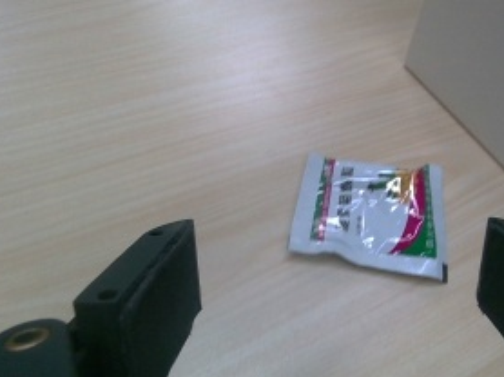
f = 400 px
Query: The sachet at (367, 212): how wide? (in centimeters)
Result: 8
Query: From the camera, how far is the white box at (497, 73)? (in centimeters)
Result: 22
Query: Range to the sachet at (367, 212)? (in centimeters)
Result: 21
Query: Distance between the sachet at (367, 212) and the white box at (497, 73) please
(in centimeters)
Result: 11
